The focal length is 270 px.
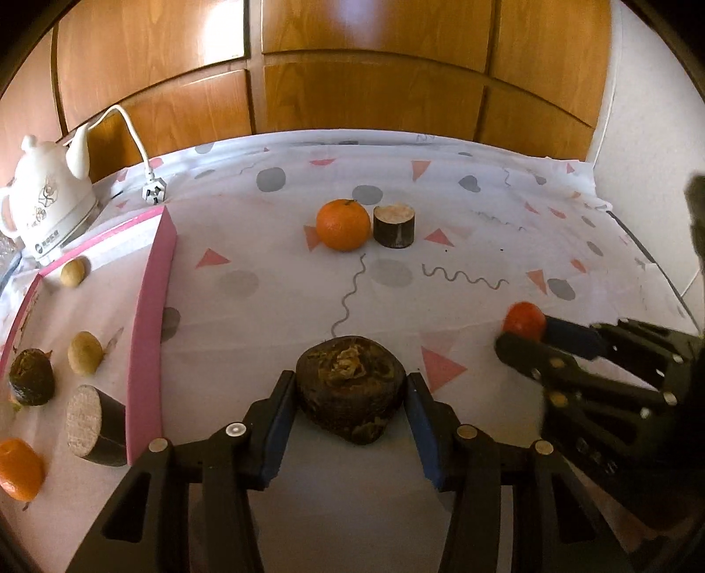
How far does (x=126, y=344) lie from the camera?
0.403ft

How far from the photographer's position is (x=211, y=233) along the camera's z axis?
0.650 feet

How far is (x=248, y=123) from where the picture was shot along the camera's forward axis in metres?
0.322

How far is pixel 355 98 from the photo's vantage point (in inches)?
12.69

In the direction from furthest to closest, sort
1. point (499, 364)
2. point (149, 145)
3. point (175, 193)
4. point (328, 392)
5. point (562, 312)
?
point (149, 145)
point (175, 193)
point (562, 312)
point (499, 364)
point (328, 392)

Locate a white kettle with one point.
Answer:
[49,203]

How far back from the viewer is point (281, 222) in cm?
21.3

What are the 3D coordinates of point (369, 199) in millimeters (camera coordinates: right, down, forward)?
(19, -102, 244)

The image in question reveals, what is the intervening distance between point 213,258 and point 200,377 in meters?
0.097

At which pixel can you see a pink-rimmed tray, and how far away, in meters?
(150, 309), 0.120 meters

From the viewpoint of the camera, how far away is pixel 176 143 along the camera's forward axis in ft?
1.005

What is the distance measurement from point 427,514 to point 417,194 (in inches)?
10.66

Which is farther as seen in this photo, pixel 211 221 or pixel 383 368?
pixel 211 221

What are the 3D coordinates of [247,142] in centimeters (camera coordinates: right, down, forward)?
(-14.9, -23.9, 31.9)

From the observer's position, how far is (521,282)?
0.183 m

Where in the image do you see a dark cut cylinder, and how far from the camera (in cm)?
(395,226), 18.9 cm

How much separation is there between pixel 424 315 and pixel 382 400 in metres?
0.071

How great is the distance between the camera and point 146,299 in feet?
0.380

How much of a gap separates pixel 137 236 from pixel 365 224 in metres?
0.197

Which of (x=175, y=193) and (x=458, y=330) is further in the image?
(x=175, y=193)
